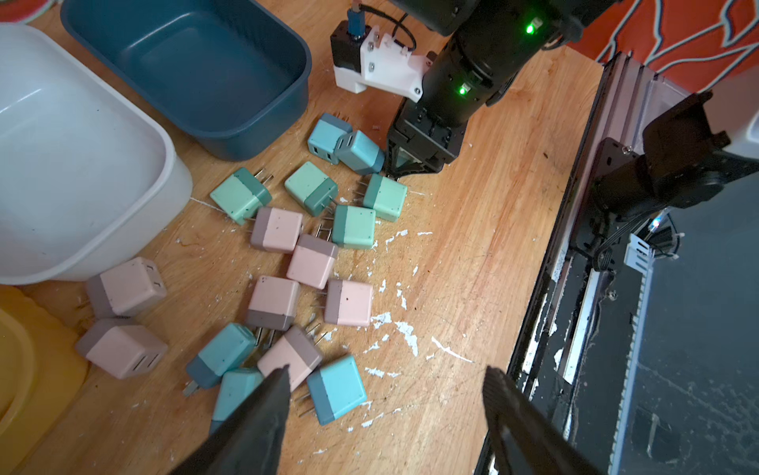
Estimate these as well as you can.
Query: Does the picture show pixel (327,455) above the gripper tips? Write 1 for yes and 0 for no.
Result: 0
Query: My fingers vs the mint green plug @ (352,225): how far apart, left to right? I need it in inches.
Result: left: 1.3 inches
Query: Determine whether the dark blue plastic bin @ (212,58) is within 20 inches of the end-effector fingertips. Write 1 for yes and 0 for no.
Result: 1
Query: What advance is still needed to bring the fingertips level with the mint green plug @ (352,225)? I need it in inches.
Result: 7.8 inches
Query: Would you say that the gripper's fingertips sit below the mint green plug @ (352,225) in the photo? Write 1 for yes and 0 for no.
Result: 1
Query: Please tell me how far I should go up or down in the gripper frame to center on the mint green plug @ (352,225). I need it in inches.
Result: down: 1.5 inches
